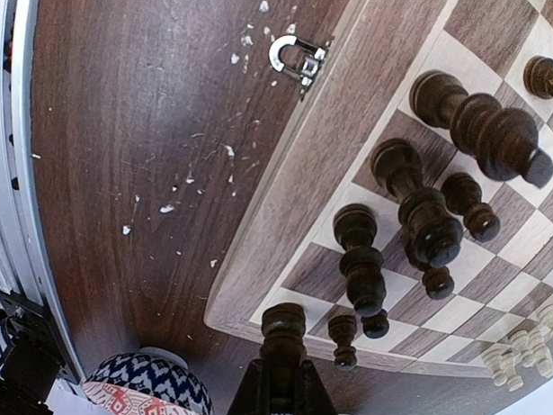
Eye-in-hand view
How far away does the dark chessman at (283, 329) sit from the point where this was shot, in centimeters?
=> 10.1 centimeters.
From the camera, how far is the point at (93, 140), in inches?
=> 5.0 inches.
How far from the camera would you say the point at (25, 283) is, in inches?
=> 7.9 inches.
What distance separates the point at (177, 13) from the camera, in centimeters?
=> 9.5 centimeters.
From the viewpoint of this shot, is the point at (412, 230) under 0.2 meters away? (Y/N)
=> Y.
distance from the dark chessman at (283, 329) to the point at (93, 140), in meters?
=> 0.120 meters.
